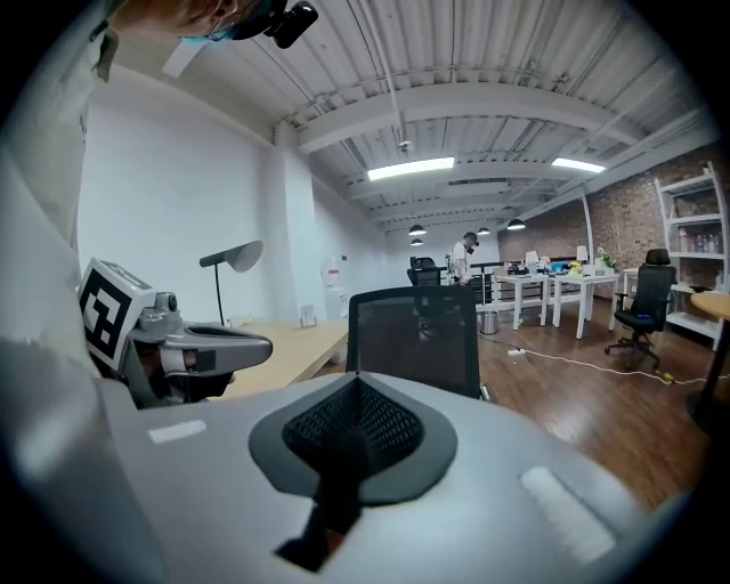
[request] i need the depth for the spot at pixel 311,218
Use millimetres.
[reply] Its depth is about 1916 millimetres.
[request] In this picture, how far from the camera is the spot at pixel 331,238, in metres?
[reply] Close to 2.803 metres.
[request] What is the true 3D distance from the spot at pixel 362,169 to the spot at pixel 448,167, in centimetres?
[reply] Just about 152.9 centimetres.
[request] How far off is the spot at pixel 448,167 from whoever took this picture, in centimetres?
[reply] That's 192.8 centimetres.
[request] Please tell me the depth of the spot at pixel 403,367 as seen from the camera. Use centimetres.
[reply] Around 58.9 centimetres.
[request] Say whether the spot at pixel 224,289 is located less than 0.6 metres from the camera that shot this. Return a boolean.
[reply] false
